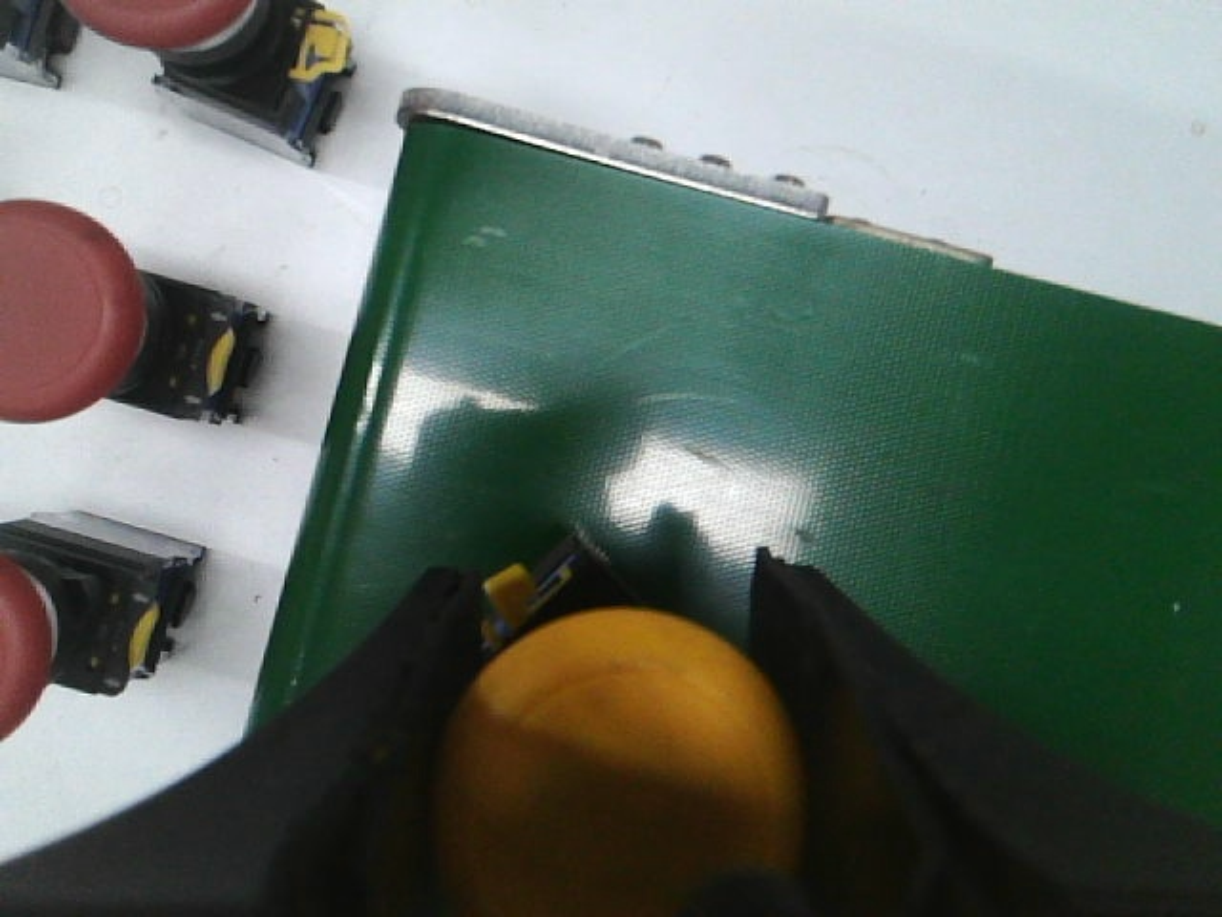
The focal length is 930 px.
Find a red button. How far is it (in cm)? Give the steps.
Pixel: (73, 316)
Edges: (73, 211), (73, 411)
Apparent size = 411 - 211 = 200 px
True size ~ 3.4 cm
Distance from the camera = focal length * true size / apparent size = 930 * 3.4 / 200 = 15.8 cm
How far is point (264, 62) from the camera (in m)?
0.196
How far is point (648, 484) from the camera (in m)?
0.170
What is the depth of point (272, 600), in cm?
23.2
